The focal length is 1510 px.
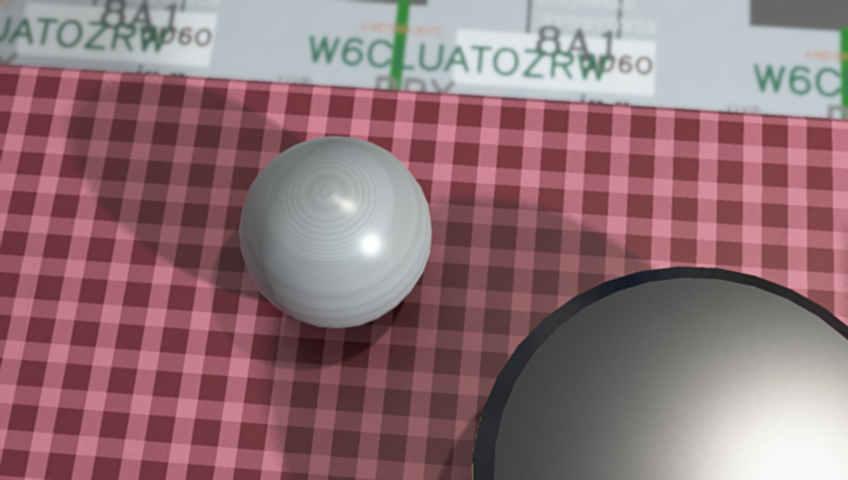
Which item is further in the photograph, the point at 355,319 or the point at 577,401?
the point at 355,319

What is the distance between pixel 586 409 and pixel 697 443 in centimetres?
2.1

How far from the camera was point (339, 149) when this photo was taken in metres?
0.304

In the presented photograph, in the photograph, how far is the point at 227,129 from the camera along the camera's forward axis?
1.139ft

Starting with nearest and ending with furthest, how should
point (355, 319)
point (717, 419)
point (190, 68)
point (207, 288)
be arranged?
point (717, 419)
point (355, 319)
point (207, 288)
point (190, 68)

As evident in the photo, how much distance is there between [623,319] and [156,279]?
0.351 ft

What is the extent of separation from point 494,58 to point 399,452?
1.016 meters

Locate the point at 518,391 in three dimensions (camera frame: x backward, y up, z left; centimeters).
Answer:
(-28.4, -2.8, -1.8)

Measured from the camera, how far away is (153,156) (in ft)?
1.132

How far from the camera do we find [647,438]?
11.03 inches

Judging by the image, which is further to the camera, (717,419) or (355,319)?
(355,319)

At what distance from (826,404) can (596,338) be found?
44 mm

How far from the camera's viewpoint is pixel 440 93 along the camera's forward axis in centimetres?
35.0

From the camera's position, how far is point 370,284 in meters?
0.300

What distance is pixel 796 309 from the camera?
289mm

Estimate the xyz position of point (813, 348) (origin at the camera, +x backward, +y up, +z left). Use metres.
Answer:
(-0.286, -0.020, -0.074)

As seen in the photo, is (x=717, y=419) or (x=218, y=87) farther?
(x=218, y=87)

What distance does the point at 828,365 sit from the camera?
0.284 meters

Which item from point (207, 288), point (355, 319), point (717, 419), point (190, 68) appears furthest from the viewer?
point (190, 68)

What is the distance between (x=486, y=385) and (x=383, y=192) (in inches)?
1.99

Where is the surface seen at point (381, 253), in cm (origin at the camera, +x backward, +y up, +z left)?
(-29.8, -0.3, 0.8)

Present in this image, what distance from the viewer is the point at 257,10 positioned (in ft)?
4.385

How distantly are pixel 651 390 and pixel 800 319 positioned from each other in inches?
1.27
